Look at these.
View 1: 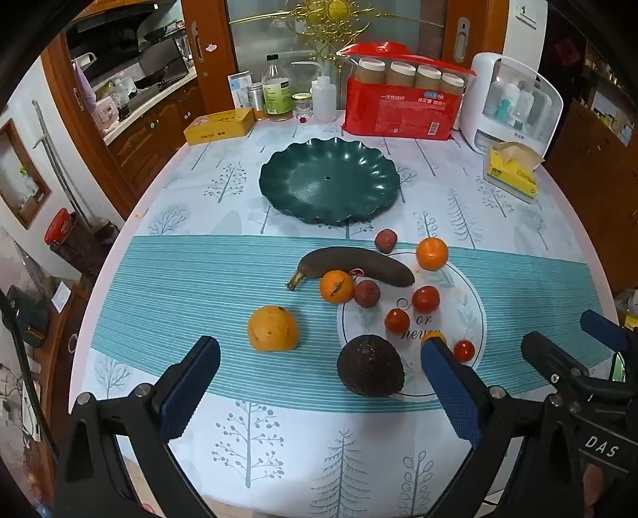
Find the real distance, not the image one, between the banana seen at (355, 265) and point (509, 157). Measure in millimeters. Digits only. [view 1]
436
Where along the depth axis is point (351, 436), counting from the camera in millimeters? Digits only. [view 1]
211
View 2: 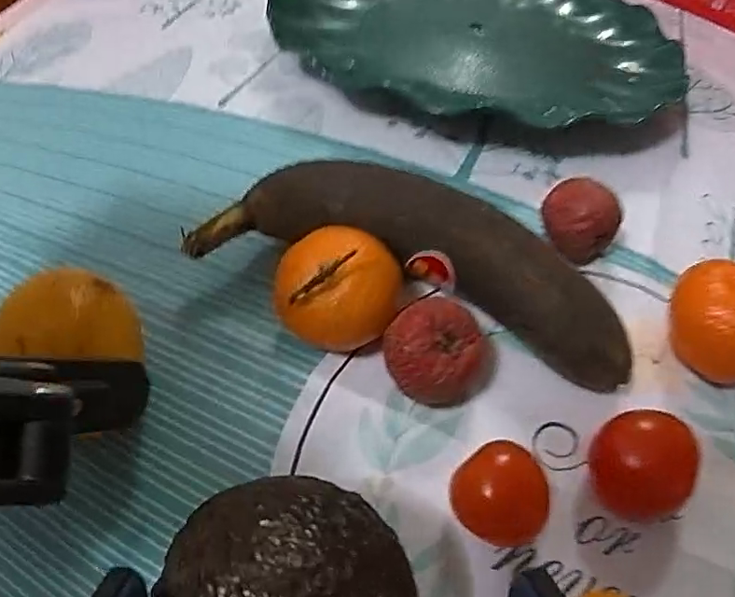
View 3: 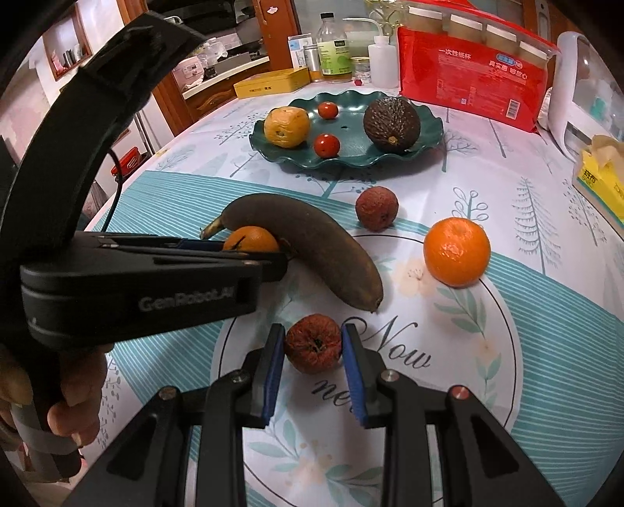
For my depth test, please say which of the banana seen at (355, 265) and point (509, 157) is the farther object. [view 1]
point (509, 157)
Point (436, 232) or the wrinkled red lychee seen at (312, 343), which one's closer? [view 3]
wrinkled red lychee seen at (312, 343)
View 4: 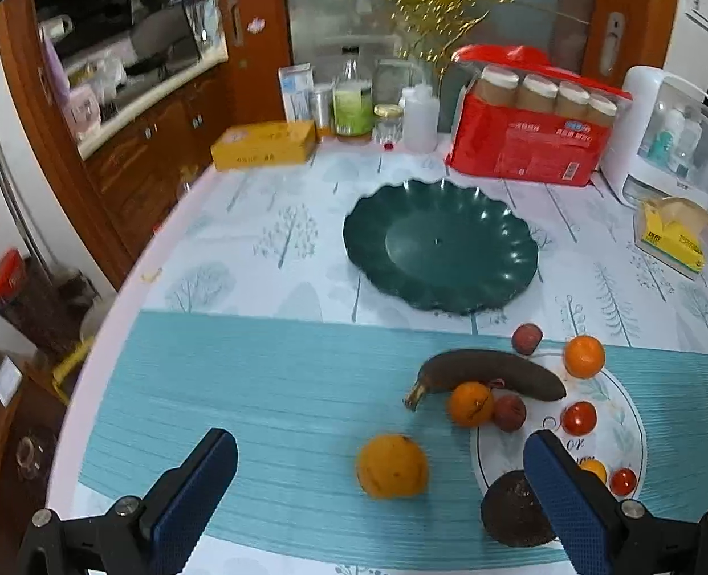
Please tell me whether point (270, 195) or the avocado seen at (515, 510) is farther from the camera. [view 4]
point (270, 195)
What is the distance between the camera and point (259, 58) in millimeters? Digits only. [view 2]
299
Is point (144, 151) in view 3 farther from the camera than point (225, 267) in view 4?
Yes
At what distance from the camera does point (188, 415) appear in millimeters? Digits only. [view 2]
175
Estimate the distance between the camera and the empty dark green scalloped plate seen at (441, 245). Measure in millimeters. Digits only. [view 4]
421
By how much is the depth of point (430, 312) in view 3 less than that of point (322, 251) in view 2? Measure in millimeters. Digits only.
39
